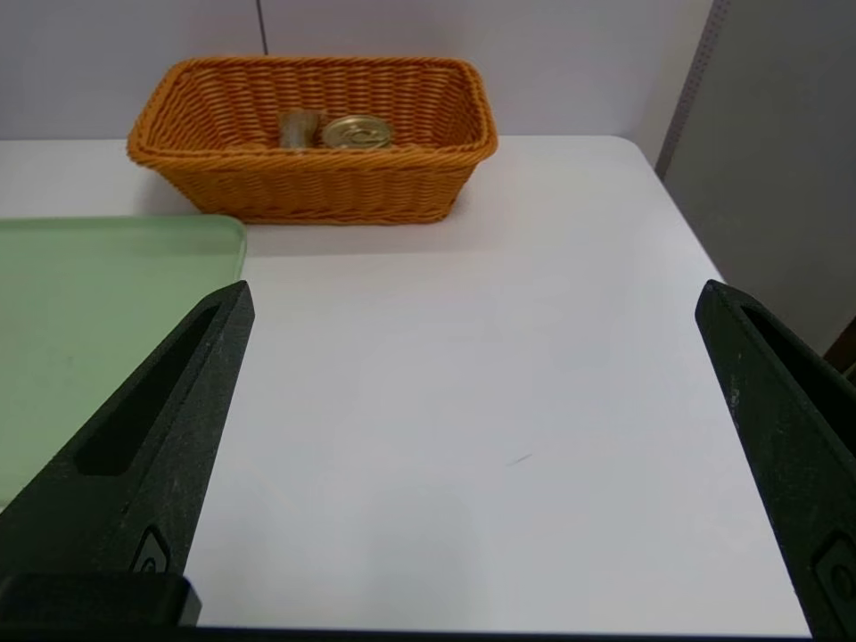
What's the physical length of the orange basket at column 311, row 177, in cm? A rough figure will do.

I make the orange basket at column 311, row 177 about 29 cm.

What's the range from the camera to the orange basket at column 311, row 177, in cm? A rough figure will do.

46 cm.

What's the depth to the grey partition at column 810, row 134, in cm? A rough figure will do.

Its depth is about 77 cm.

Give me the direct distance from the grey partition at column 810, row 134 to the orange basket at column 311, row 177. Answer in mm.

approx 693 mm

